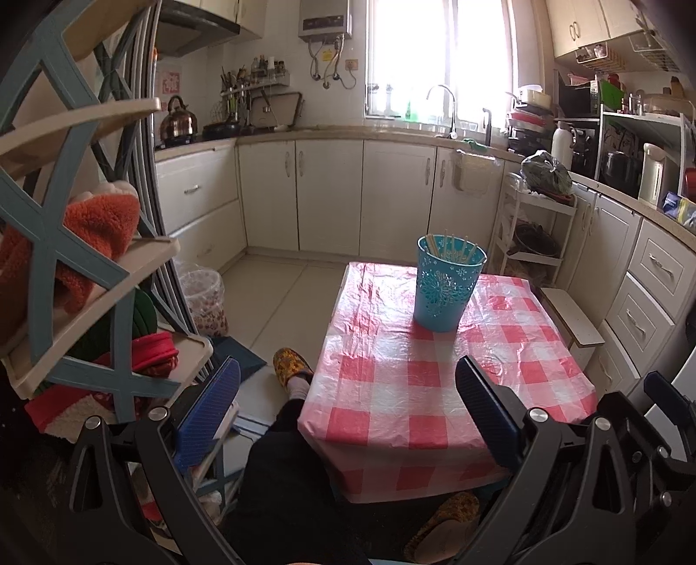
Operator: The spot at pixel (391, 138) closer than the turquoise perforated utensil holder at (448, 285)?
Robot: No
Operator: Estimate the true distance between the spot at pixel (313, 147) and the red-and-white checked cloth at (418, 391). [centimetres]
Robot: About 129 cm
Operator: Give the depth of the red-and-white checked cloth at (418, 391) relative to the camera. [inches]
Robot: About 15 in
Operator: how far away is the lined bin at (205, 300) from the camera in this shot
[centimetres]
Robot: About 90 cm
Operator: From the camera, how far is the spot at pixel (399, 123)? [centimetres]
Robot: About 159 cm
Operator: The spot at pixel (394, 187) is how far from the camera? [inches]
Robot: About 52 in
